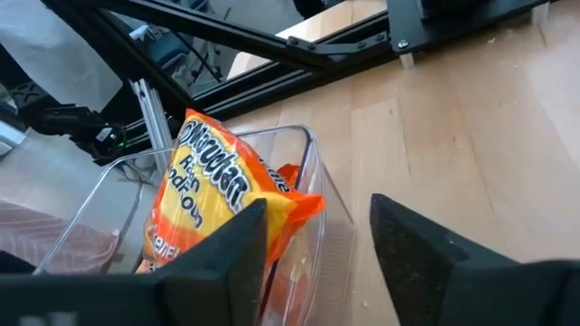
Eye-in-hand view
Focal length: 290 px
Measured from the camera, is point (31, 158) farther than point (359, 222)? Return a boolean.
True
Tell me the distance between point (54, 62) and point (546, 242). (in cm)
I get 264.6 cm.
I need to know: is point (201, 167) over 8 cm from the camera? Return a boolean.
True
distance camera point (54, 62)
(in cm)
It's 200.4 cm away.
